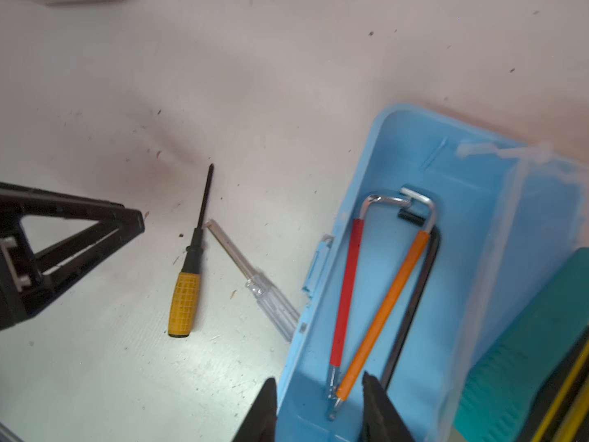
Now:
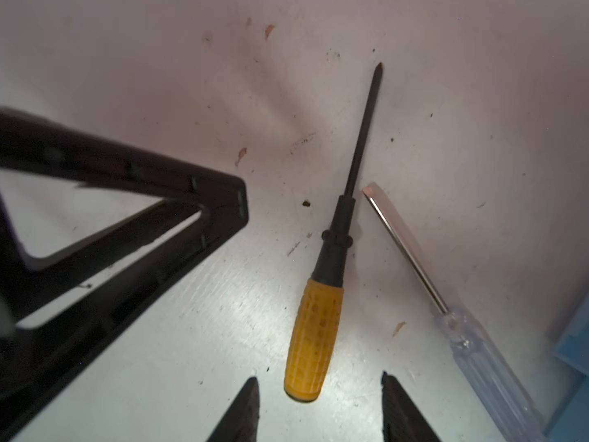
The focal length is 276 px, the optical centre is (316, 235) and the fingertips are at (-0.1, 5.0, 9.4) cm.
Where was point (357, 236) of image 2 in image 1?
[205, 248]
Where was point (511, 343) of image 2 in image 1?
[287, 288]
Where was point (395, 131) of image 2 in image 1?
[223, 194]
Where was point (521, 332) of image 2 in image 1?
[292, 282]
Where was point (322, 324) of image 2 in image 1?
[184, 292]
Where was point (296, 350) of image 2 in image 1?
[172, 309]
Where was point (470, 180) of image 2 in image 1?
[259, 212]
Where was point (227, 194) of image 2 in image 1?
[132, 218]
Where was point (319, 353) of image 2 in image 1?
[183, 308]
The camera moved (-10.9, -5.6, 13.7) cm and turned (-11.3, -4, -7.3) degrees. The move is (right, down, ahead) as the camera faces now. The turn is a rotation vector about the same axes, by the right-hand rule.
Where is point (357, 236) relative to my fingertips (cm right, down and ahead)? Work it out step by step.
Same point in image 1: (205, 248)
Lens distortion: small
Without the rotation = (205, 248) rotated by (11.3, 4, 7.3) degrees = (228, 181)
Parallax in x = 228 - 357 = -129 px
Pixels from centre = 228 - 316 = -88 px
Depth = (focal length · move right - pixels from centre · move ahead) / parallax = (276 · (-10.9) - (-88) · 13.7) / (-129) = (-3008.4 - (-1205.6)) / (-129) = -1802.8 / (-129) = 14.0 cm
Right of the camera = (x - centre x) · depth / focal length = (357 - 316) · 14.0 / 276 = 2.1 cm
Down from the camera = (y - centre y) · depth / focal length = (236 - 235) · 14.0 / 276 = 0.1 cm
From the fingertips = (right, down, depth) - fingertips = (2.1, 0.1, 14.0) - (-0.1, 5.0, 9.4) = (2.2, -4.9, 4.6) cm
Between the fingers? no
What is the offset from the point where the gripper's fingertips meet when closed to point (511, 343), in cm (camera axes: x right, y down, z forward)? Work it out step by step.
Same point in image 1: (287, 288)
Lens distortion: small
Without the rotation = (287, 288) rotated by (11.3, 4, 7.3) degrees = (304, 230)
Parallax in x = 304 - 511 = -207 px
Pixels from centre = 304 - 316 = -12 px
Depth = (focal length · move right - pixels from centre · move ahead) / parallax = (276 · (-10.9) - (-12) · 13.7) / (-207) = (-3008.4 - (-164.4)) / (-207) = -2844 / (-207) = 13.7 cm
Right of the camera ≈ 9.7 cm
Down from the camera ≈ 5.1 cm
From the fingertips = (right, down, depth) - fingertips = (9.7, 5.1, 13.7) - (-0.1, 5.0, 9.4) = (9.8, 0.1, 4.3) cm
Between the fingers? no
